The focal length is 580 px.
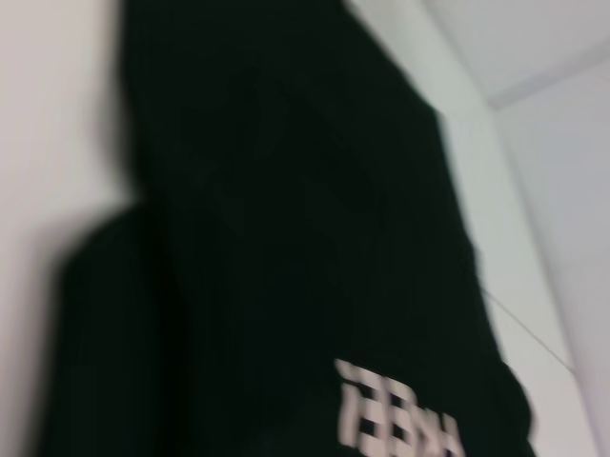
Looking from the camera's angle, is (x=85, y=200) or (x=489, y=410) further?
(x=489, y=410)

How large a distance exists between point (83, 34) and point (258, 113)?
0.13 meters

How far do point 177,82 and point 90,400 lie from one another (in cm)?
18.4

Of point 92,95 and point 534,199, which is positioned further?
point 534,199

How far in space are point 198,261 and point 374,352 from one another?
159 mm

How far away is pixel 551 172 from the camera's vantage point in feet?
3.38

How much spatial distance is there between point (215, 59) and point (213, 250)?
14.0 cm

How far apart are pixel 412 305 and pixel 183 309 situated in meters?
0.26

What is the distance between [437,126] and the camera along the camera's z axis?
760 mm

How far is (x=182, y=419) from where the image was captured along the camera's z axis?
0.24 meters

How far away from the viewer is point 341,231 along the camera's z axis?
0.42 metres

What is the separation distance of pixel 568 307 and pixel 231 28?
2.527 feet

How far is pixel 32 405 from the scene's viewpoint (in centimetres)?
18.9

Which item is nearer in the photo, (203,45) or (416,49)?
(203,45)

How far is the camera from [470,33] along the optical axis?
39.28 inches

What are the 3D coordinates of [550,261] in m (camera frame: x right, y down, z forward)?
(0.423, 0.050, 0.982)

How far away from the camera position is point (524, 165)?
3.491ft

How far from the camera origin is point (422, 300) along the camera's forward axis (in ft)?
1.62

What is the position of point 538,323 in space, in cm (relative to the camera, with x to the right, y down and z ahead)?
(34.1, 13.0, 83.0)

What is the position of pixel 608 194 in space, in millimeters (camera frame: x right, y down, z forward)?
(507, -60, 959)

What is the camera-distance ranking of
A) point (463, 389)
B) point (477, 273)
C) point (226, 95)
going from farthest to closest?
point (477, 273) > point (463, 389) > point (226, 95)

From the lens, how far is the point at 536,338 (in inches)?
31.00

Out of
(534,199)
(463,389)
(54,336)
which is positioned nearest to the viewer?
(54,336)
